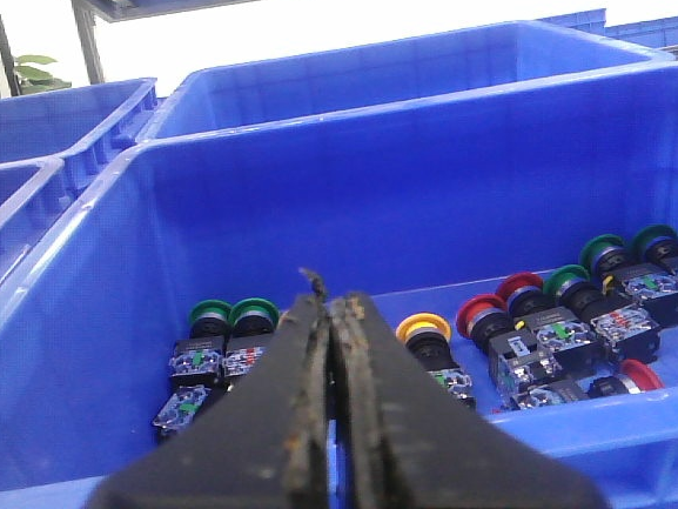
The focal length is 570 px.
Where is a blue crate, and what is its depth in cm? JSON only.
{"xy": [469, 59], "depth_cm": 73.6}
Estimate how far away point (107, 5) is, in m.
1.77
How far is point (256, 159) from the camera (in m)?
0.42
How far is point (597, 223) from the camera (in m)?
0.47
